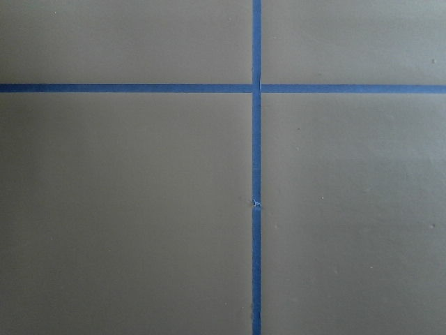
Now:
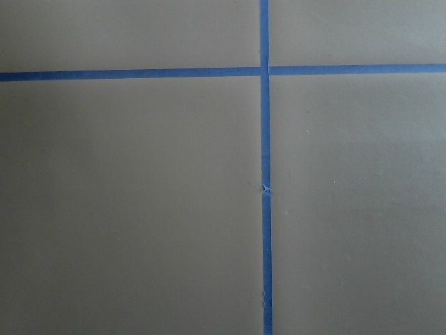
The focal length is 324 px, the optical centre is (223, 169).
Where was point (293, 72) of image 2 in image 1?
[285, 90]
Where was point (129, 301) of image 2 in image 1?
[119, 313]
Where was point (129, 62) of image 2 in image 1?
[123, 76]
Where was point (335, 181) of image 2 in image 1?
[324, 197]
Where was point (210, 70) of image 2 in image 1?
[203, 86]
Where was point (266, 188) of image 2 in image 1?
[256, 203]
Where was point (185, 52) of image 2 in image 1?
[178, 68]
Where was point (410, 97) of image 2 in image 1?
[397, 116]
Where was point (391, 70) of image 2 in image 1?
[379, 90]
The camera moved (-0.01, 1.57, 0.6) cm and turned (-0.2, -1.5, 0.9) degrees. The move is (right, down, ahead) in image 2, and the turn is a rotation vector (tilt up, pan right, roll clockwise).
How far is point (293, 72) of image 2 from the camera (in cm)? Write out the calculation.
In image 1: (285, 90)
Lens distortion: small
Corrected for the turn = (285, 90) rotated by (0.2, 1.5, -0.9) degrees = (293, 87)
Shift in y = 87 - 72 = 15 px
Pixels from centre = 87 - 169 = -82 px
Depth = (focal length · move down - pixels from centre · move ahead) / shift = (324 · 1.57 - (-82) · 0.6) / 15 = (508.68 - (-49.2)) / 15 = 557.88 / 15 = 37.2 cm
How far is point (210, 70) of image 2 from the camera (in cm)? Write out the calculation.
In image 1: (203, 86)
Lens distortion: small
Corrected for the turn = (203, 86) rotated by (0.2, 1.5, -0.9) degrees = (210, 85)
Shift in y = 85 - 70 = 15 px
Pixels from centre = 85 - 169 = -84 px
Depth = (focal length · move down - pixels from centre · move ahead) / shift = (324 · 1.57 - (-84) · 0.6) / 15 = (508.68 - (-50.4)) / 15 = 559.08 / 15 = 37.3 cm
